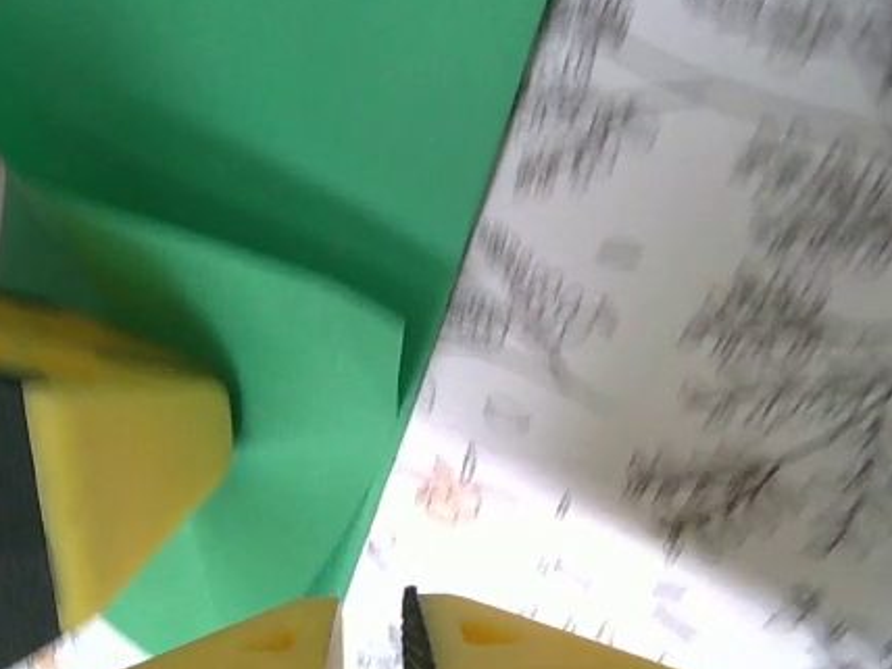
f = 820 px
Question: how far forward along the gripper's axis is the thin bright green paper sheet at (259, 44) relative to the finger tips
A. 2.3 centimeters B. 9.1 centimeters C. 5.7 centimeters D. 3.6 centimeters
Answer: C. 5.7 centimeters

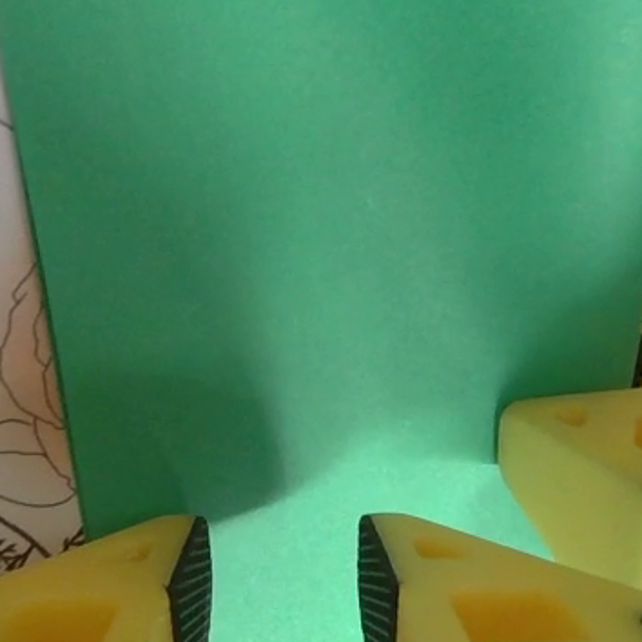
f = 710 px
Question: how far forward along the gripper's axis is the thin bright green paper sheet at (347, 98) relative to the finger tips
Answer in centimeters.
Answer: 2.2 centimeters

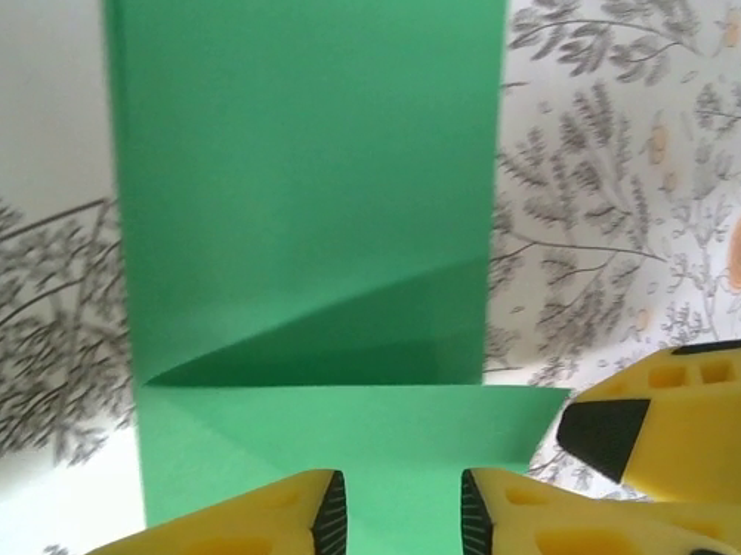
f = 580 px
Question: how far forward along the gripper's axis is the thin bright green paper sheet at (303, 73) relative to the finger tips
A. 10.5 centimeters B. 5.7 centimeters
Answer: B. 5.7 centimeters

